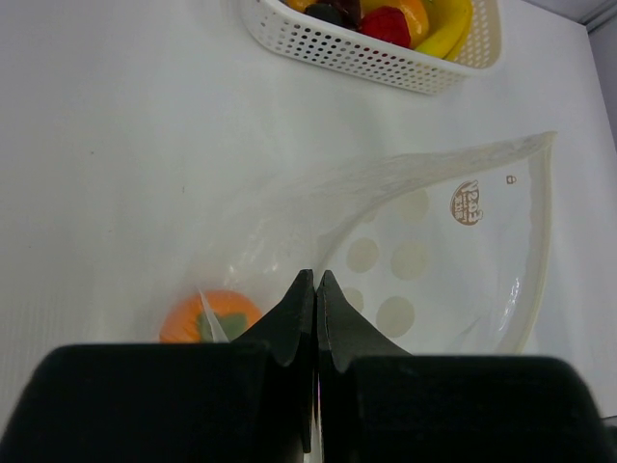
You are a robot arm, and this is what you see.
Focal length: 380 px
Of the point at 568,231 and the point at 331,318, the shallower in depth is the point at 331,318.
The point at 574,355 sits 51.8 cm from the camera.
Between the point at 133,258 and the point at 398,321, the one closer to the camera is the point at 133,258.
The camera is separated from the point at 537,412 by 3.0 cm.
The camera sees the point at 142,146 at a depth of 35.8 cm.
